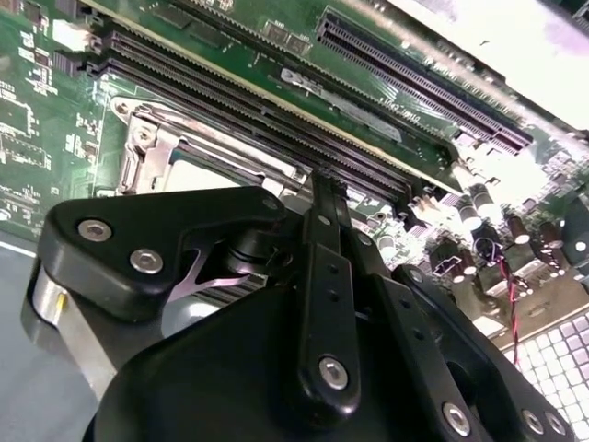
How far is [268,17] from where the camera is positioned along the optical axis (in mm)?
124

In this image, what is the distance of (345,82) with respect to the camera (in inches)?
5.34

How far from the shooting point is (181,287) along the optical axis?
9.2cm

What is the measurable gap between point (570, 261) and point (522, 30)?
0.481 feet

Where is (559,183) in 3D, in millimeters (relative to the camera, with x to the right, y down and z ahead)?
(115, -15, 156)

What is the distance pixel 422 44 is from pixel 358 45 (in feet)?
0.082

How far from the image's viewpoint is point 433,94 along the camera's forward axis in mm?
127

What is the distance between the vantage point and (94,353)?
0.216ft

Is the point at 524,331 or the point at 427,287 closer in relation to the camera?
the point at 427,287

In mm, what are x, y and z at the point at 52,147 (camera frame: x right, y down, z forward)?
(-113, -33, 170)

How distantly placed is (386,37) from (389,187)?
65 mm

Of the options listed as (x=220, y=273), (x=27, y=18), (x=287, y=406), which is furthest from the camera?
(x=27, y=18)

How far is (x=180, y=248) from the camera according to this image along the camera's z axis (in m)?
0.080

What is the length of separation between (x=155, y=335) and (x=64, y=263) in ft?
0.071

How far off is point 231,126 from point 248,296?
0.089 m

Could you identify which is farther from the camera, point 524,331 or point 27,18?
point 524,331

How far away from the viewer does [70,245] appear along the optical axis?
6.7 centimetres

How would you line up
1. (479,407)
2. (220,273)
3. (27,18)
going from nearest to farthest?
1. (479,407)
2. (220,273)
3. (27,18)

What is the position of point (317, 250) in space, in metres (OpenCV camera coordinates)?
(0.006, 0.008, 0.095)

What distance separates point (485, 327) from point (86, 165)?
0.701ft

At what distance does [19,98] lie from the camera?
0.154m

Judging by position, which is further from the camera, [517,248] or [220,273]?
[517,248]

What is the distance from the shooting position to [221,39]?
117mm
